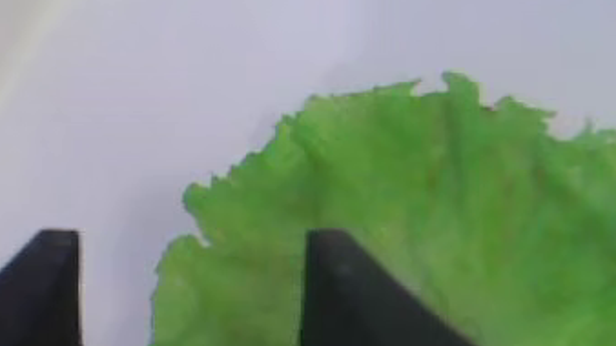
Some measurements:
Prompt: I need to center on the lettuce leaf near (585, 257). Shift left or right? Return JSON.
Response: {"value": "right"}

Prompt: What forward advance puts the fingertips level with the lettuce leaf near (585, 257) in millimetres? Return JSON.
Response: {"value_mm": 35}

